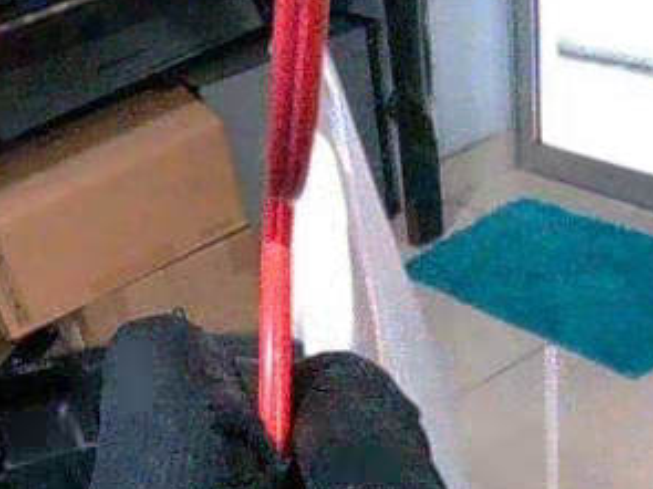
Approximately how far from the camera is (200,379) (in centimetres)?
7.7

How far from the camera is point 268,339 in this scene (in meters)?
0.088

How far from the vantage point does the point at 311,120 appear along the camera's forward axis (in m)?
0.085

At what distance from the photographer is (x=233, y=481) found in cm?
6.6

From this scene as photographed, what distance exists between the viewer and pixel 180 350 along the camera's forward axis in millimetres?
81

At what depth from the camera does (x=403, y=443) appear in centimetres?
7.6

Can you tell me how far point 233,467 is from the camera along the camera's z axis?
0.220 ft

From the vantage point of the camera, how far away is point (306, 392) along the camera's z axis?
85 millimetres
